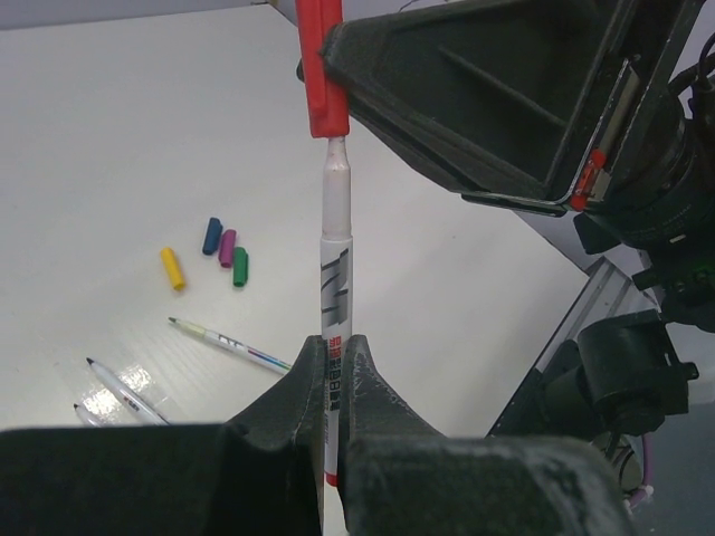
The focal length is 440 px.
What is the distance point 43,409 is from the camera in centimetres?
30.4

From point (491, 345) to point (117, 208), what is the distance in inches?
16.15

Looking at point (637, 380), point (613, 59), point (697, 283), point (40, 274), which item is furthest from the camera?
point (40, 274)

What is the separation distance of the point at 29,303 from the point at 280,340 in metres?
0.202

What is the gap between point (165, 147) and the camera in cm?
48.8

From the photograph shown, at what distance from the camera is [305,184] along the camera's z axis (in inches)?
20.77

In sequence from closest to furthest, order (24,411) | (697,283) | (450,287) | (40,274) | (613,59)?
(613,59) → (697,283) → (24,411) → (40,274) → (450,287)

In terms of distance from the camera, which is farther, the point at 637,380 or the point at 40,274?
the point at 40,274

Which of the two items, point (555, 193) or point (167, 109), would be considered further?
point (167, 109)

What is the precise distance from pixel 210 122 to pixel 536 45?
0.484 meters

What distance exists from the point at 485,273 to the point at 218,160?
0.349 meters

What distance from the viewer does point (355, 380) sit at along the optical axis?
0.101 m

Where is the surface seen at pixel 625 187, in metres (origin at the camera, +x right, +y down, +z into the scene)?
(0.108, -0.035, 0.177)

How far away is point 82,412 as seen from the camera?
1.012ft

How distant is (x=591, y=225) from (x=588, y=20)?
0.446 feet

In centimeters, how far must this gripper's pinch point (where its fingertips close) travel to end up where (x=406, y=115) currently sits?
7.6

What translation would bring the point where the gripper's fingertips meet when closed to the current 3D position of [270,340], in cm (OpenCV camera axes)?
(-7.6, 3.7, 24.6)

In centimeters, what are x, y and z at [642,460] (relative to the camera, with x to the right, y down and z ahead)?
(29.2, 19.7, 44.8)

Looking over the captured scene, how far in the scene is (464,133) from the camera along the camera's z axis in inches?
5.09

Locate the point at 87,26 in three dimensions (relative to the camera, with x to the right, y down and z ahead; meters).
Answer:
(-0.365, -0.326, 0.570)

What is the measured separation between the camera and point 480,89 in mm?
129

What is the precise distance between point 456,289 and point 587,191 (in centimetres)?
37.9

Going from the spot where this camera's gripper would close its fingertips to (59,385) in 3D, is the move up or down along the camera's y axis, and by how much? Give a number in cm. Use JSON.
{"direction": "down", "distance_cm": 5.9}

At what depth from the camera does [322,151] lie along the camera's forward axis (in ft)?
1.880

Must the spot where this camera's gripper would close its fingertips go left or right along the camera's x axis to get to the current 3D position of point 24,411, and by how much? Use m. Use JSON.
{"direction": "left", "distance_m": 0.229}

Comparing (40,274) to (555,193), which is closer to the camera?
(555,193)

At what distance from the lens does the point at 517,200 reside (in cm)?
15.1
